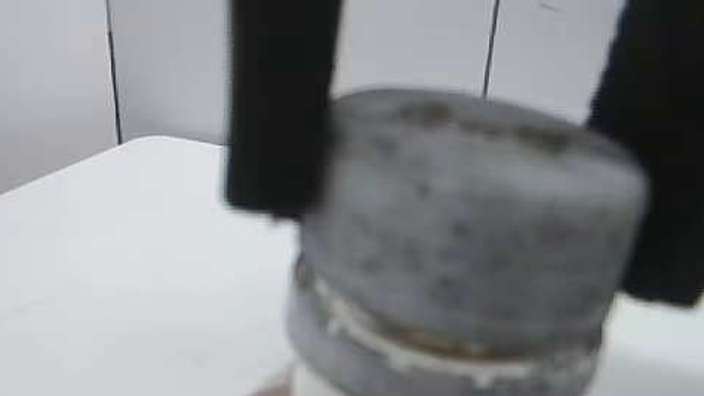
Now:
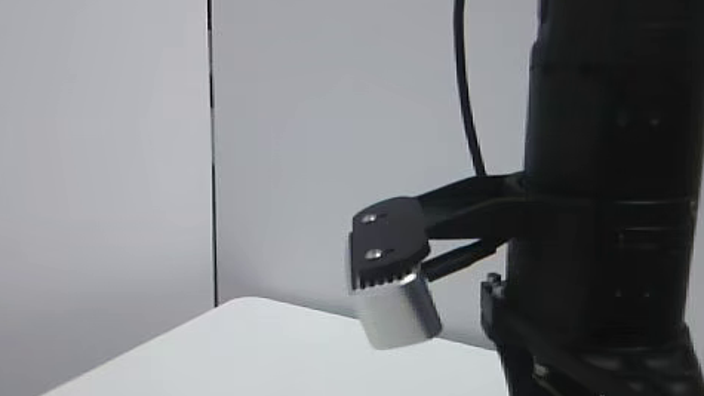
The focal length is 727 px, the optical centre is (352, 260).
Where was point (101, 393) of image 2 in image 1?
out of view
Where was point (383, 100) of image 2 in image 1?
out of view
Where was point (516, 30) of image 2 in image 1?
out of view
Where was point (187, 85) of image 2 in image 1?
out of view
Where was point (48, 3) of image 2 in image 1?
out of view
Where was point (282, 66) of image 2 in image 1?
out of view
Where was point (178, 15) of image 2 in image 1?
out of view
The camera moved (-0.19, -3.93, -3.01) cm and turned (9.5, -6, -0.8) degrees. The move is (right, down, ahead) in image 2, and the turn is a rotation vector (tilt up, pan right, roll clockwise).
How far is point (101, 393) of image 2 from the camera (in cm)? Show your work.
Same point in image 1: out of view, so can't triangulate
Depth ~ 49.9 cm
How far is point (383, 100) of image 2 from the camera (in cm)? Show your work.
Same point in image 1: out of view, so can't triangulate
Depth ~ 61.1 cm
